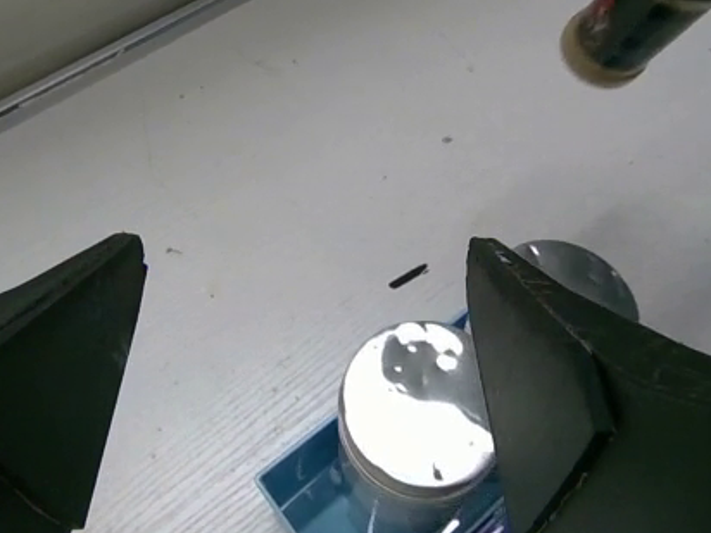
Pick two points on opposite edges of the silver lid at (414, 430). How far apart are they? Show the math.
Actual span ≈ 5.6 cm
Edges: (394, 327), (428, 498)
Span in pixels = √((428 - 394)² + (498 - 327)²) = 174 px
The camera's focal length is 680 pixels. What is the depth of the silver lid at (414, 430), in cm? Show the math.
Depth = focal length · actual span / span in pixels = 680 · 5.6 / 174 = 21.9 cm
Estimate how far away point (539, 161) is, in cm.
47.5
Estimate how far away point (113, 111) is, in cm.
51.1
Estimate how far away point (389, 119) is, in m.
0.500
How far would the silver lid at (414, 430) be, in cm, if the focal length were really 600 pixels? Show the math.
Depth = focal length · actual span / span in pixels = 600 · 5.6 / 174 = 19.3 cm
